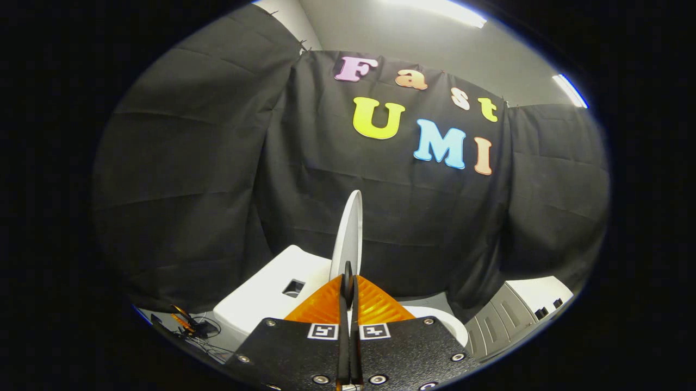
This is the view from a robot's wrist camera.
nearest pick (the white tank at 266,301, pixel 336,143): white tank at 266,301
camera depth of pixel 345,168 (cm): 102.7
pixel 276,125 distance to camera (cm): 96.1
